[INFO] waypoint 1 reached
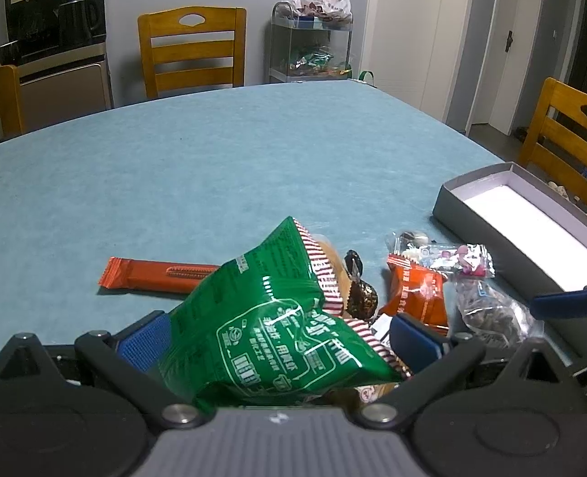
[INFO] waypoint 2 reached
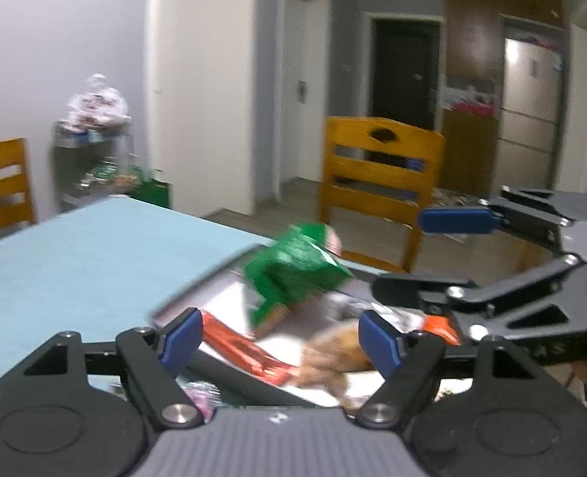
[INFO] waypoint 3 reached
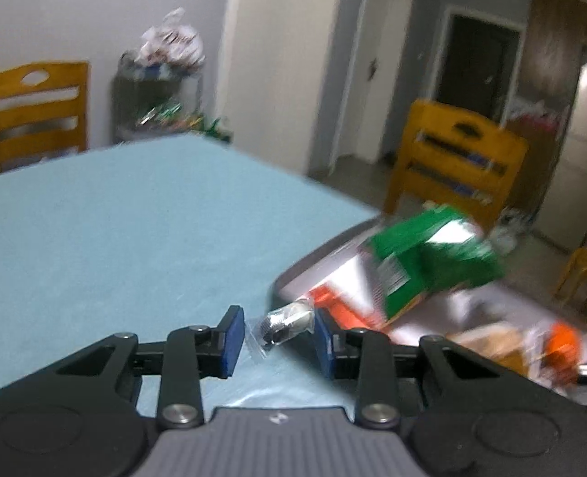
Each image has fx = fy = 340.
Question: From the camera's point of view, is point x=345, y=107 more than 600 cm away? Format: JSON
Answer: {"value": false}

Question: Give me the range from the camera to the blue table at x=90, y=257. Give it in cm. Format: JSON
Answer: {"value_cm": 28}

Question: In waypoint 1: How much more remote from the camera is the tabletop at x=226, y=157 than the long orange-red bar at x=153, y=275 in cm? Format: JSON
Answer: {"value_cm": 18}

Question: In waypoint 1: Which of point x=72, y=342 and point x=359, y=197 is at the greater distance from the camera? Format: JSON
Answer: {"value": "point x=359, y=197"}

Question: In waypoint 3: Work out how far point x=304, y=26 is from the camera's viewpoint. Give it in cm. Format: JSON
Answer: {"value_cm": 205}

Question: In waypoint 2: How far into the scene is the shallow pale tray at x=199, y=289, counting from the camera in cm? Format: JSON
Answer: {"value_cm": 35}

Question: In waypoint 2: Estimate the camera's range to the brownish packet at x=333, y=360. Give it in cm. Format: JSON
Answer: {"value_cm": 28}

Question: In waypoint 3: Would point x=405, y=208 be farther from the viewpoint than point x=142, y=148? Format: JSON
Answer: {"value": true}

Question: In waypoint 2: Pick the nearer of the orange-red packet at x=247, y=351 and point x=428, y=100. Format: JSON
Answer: {"value": "orange-red packet at x=247, y=351"}

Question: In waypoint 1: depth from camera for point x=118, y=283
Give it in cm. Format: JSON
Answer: {"value_cm": 25}

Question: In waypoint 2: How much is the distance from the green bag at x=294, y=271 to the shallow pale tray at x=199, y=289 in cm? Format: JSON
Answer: {"value_cm": 11}

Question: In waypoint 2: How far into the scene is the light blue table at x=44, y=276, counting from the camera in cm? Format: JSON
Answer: {"value_cm": 39}

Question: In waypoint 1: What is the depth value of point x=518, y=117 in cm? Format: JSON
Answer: {"value_cm": 278}

